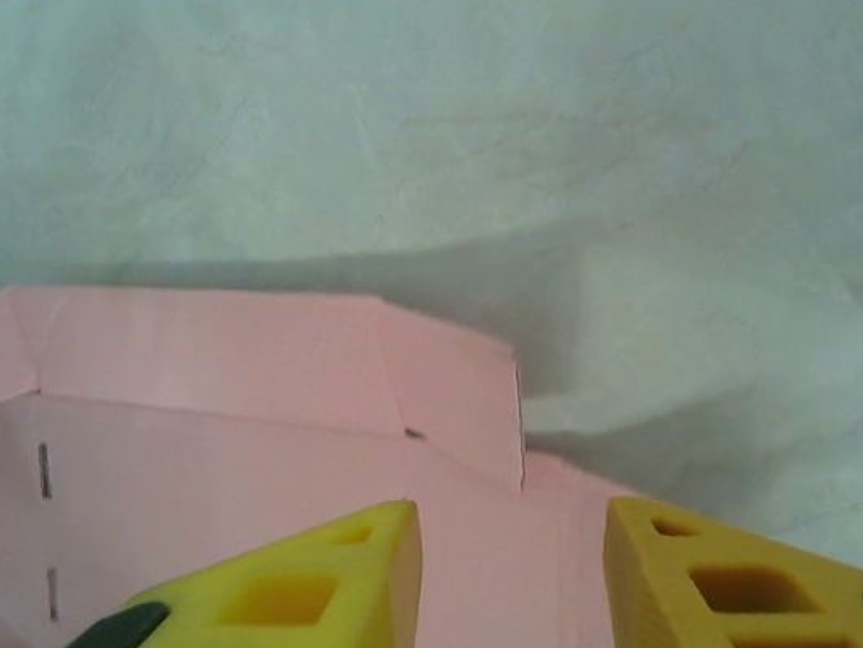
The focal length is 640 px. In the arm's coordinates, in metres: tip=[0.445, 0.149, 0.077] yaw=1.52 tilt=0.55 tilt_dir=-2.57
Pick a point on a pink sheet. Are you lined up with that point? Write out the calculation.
Pink sheet: at (210, 423)
Going straight down, the gripper lands at: (598, 436)
Error right in the picture ≈ -0.121 m
Error up in the picture ≈ -0.005 m (measured in the arm's xy plane; from this camera angle, the point appears above the landing spot)
Picture right, in the arm's axes = (cos(yaw), sin(yaw)) = (cos(1.52), sin(1.52)) = (0.051, 0.999)
Picture up, in the arm's axes = (-sin(yaw), cos(yaw)) = (-0.999, 0.051)
Move = error right * picture right + error up * picture up = -0.121 * (0.051, 0.999) + (-0.005) * (-0.999, 0.051) = (-0.001, -0.121) m
Target = tip + move = (0.445, 0.149) + (-0.001, -0.121) = (0.444, 0.028) m
Distance to move = sqrt((-0.001)^2 + (-0.121)^2) = 0.121 m
Lined up (within 0.02 m)? 0.121 >= 0.02, so no
